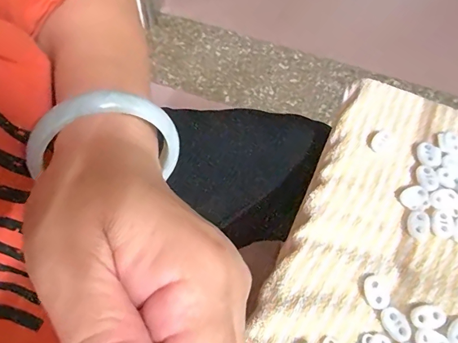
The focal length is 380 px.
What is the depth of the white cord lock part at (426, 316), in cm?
25.8
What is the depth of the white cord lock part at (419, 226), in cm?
29.0
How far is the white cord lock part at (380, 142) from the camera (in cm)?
32.4
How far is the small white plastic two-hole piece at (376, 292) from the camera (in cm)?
26.4
